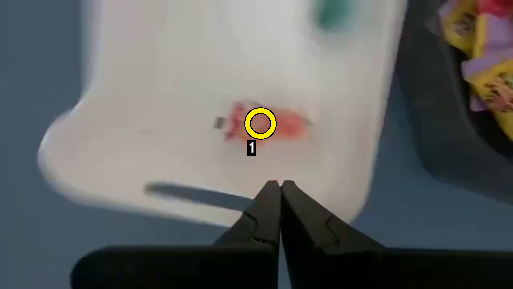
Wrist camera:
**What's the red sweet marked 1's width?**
Approx. 25 mm

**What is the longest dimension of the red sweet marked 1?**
Approx. 54 mm

